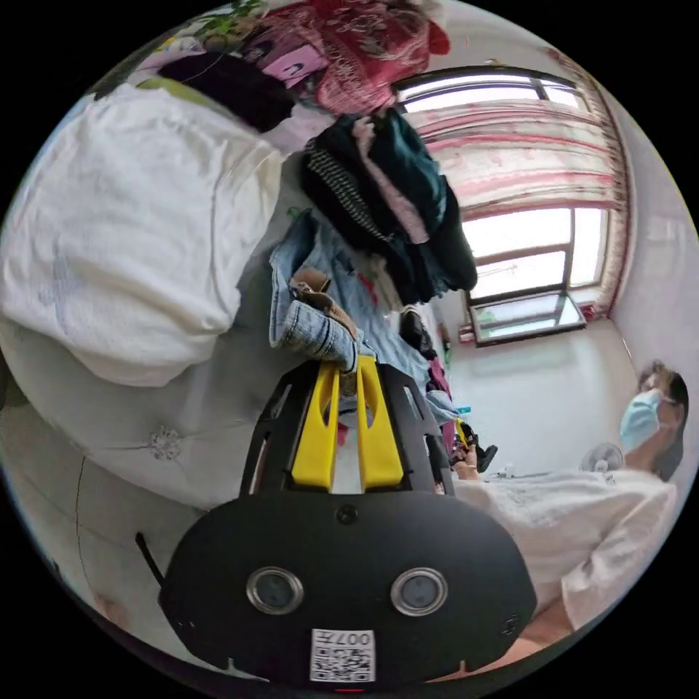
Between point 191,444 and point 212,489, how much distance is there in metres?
0.087

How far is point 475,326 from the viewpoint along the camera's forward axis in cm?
302.0

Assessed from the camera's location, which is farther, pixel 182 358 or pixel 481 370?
pixel 481 370

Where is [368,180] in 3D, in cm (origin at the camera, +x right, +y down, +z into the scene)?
(5.0, -53.3, 48.3)

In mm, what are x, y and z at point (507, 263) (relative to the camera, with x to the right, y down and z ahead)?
(2462, -1456, 2472)

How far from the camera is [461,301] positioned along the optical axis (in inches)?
118.36

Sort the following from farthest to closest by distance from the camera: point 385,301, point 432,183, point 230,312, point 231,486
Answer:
point 385,301, point 432,183, point 231,486, point 230,312

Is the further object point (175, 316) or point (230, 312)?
point (230, 312)

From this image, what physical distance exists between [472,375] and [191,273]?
3.708 m

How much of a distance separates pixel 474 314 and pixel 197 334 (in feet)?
12.124

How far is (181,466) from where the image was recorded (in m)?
0.226

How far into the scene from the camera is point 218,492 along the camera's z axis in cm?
26.2

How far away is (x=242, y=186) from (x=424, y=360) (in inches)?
50.82

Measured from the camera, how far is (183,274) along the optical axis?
133mm

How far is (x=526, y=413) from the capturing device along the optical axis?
2339mm

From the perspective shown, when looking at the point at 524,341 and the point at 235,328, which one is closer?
the point at 235,328

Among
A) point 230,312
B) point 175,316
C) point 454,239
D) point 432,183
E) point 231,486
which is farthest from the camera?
point 454,239

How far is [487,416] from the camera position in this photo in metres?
2.685

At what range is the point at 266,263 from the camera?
15.65 inches

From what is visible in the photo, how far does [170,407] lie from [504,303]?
13.183ft

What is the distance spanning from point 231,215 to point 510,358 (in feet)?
12.595

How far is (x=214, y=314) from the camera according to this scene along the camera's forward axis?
0.177 m

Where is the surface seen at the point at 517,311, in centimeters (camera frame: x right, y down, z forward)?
(287.2, -78.3, 281.1)
